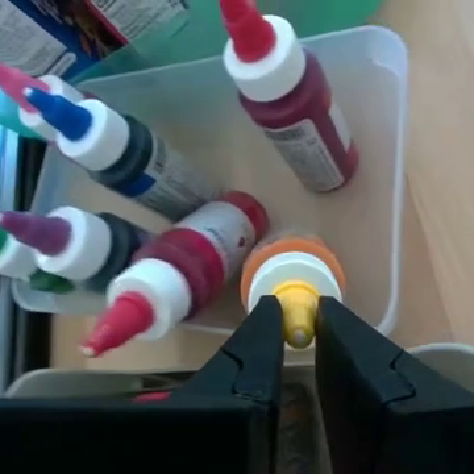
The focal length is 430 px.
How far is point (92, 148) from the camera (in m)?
0.174
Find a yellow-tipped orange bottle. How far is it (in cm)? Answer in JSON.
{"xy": [294, 271], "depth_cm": 11.3}
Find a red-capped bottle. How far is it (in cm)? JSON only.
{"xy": [275, 71], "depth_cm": 14.5}
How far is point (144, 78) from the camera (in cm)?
21.6
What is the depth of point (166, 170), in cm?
20.2
